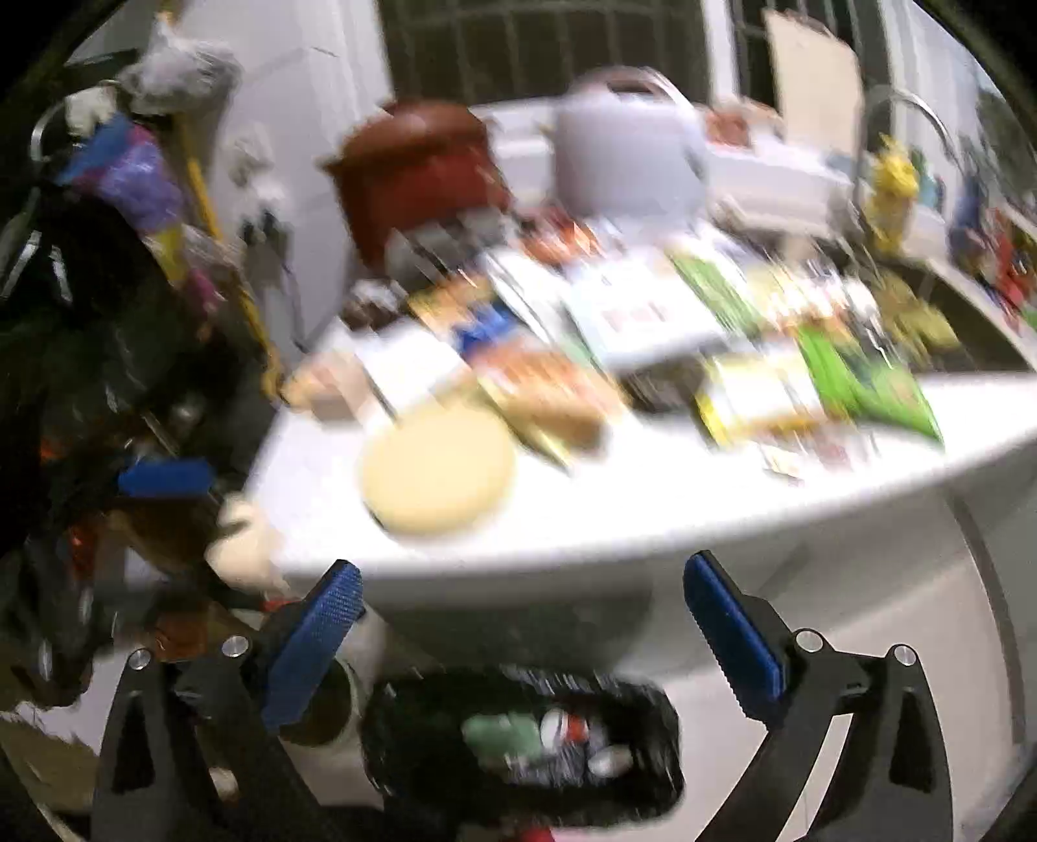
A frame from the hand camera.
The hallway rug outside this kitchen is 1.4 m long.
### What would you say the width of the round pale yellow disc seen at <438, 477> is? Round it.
roughly 3 inches

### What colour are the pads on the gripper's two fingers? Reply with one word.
Blue

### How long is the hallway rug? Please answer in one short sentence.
The hallway rug is 1.4 m long.

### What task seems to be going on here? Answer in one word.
Tidying

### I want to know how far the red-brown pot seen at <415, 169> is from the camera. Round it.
roughly 13 inches

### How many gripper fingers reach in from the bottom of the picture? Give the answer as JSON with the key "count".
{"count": 2}

